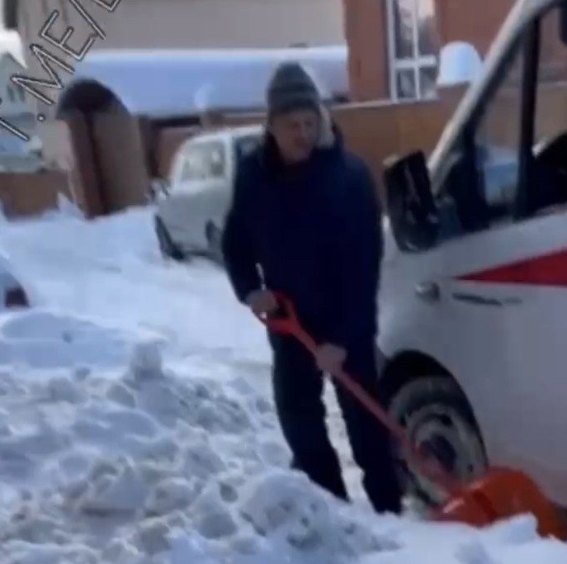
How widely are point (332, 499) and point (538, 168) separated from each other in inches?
49.2

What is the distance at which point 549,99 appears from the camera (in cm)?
296

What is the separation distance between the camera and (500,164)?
307 cm

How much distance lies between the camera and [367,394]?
3532 millimetres

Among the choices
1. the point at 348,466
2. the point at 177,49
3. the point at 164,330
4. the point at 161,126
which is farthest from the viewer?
the point at 177,49

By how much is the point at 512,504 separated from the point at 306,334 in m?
0.97

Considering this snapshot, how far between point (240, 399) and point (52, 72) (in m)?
11.7

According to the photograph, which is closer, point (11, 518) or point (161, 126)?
point (11, 518)

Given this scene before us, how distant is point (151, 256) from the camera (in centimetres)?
1418

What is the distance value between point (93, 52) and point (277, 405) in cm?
2004

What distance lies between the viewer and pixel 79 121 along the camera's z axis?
22.2 metres

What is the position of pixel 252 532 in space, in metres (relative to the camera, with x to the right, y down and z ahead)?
(-0.08, 0.70, 2.68)

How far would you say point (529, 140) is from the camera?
2.97 meters

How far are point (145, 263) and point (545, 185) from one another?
10979 mm

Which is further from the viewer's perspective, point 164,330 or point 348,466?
point 164,330

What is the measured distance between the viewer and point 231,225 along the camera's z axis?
3539mm

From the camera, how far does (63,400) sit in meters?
4.31

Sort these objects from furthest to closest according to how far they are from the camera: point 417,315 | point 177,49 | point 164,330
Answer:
point 177,49, point 164,330, point 417,315

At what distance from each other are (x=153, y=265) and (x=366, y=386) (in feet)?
32.5

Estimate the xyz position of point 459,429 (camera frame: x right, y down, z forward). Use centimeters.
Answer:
(64, 54, 339)

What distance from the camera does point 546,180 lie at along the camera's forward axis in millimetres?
2910

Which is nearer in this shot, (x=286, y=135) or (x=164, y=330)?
(x=286, y=135)

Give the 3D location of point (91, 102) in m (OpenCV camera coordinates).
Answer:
(-4.54, -4.24, 21.71)
